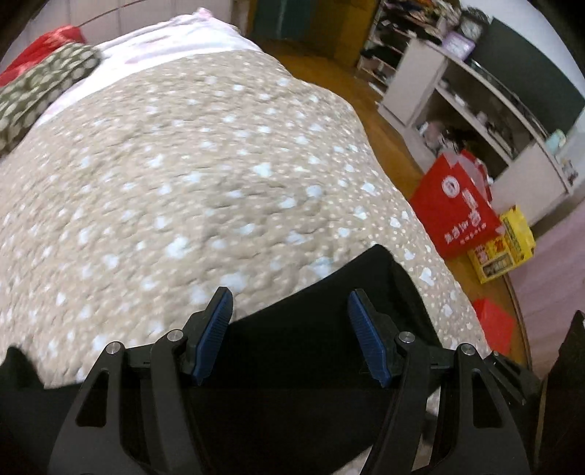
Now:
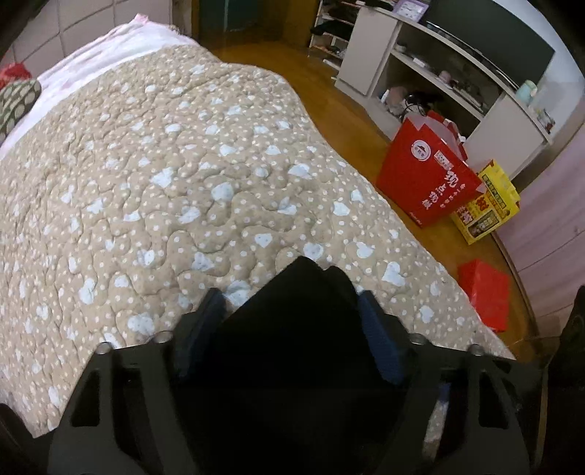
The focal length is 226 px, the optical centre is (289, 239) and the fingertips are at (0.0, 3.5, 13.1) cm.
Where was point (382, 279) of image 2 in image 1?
[419, 278]
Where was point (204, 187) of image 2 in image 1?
[300, 185]
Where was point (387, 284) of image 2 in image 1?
[422, 282]
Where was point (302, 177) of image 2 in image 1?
[371, 193]
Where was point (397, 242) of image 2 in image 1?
[430, 255]
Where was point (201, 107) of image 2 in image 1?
[288, 118]
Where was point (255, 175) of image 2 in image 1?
[338, 184]
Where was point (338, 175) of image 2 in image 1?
[393, 198]
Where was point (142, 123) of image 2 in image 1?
[233, 117]
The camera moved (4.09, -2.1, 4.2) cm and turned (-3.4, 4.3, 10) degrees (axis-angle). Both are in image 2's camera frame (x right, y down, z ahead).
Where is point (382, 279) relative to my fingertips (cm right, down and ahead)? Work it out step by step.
In image 1: (419, 278)
Lens distortion: large, but it mostly cancels out here
Corrected for the turn = (419, 278) rotated by (3.4, -4.3, -10) degrees = (400, 243)
Parallax in y = 243 - 279 = -36 px
Pixels from centre = 243 - 239 = 4 px
Depth = (focal length * move down - pixels from centre * move ahead) / parallax = (226 * (-2.1) - 4 * 4.2) / (-36) = (-474.6 - 16.8) / (-36) = -491.4 / (-36) = 13.6 cm
Right of the camera: about 6.1 cm
Down from the camera: about 2.6 cm
Offset = (right, down, depth) - fingertips = (6.1, 2.6, 13.6) - (0.0, 3.5, 13.1) = (6.1, -0.9, 0.5) cm
Would the fingertips close on that exact spot? no
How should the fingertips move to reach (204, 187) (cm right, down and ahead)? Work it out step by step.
In image 1: (300, 185)
Lens distortion: too large to triangulate
Estimated depth: about 13.6 cm
Right of the camera: about -5.5 cm
Down from the camera: about -3.4 cm
Offset = (right, down, depth) - fingertips = (-5.5, -3.4, 13.6) - (0.0, 3.5, 13.1) = (-5.5, -6.9, 0.5) cm
Would the fingertips close on that exact spot? no
